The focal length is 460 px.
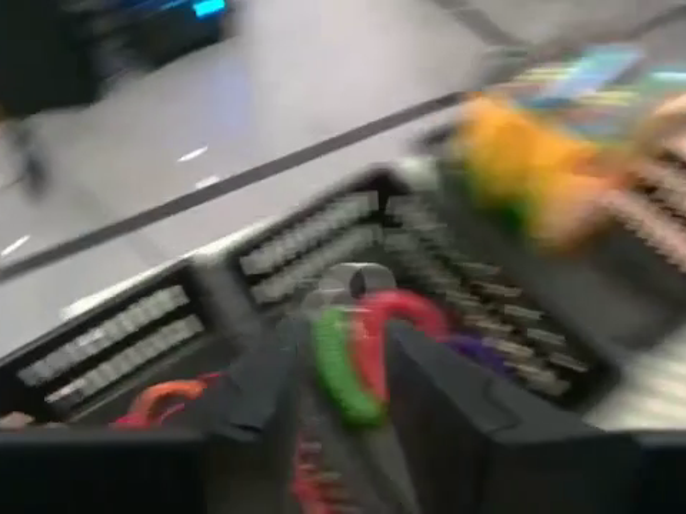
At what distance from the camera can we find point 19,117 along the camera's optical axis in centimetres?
185.5

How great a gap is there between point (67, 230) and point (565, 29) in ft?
7.381

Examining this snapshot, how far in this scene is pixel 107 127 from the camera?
6.158ft

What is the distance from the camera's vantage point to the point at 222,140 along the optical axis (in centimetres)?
181.2

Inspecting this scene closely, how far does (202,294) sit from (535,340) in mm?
161

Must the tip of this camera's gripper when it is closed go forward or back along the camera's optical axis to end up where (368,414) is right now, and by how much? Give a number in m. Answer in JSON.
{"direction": "forward", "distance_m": 0.097}

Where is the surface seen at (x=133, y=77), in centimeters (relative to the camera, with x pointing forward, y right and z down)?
(208.0, -97.9, -83.9)

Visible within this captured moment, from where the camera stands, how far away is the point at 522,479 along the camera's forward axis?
2.05 inches

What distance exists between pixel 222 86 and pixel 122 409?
2016mm

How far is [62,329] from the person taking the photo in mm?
197

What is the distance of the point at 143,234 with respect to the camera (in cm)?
155.1

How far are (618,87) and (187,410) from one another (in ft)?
0.726

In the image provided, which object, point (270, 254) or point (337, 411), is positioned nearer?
point (337, 411)

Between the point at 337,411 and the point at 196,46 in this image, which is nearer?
the point at 337,411

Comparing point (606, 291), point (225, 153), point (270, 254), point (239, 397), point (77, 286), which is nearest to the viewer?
point (239, 397)

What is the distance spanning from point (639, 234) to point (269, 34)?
90.26 inches

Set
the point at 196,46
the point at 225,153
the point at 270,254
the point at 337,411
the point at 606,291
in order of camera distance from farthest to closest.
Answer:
the point at 196,46, the point at 225,153, the point at 606,291, the point at 270,254, the point at 337,411

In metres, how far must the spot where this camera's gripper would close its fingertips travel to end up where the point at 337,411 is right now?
0.118

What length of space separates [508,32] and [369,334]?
231.8cm

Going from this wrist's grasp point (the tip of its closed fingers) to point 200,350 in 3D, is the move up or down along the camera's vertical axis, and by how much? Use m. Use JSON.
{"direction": "down", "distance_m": 0.031}

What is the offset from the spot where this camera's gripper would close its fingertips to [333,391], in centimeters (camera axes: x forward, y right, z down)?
(10.0, -0.5, 4.1)

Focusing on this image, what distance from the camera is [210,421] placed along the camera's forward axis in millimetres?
59

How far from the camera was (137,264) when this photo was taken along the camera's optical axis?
1.483 metres

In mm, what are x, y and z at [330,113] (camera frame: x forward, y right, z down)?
(1888, -53, -584)

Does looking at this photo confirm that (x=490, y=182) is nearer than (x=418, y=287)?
Yes

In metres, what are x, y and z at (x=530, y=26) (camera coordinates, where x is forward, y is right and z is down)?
(2.168, 0.845, -1.045)

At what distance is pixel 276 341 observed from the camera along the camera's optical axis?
0.292ft
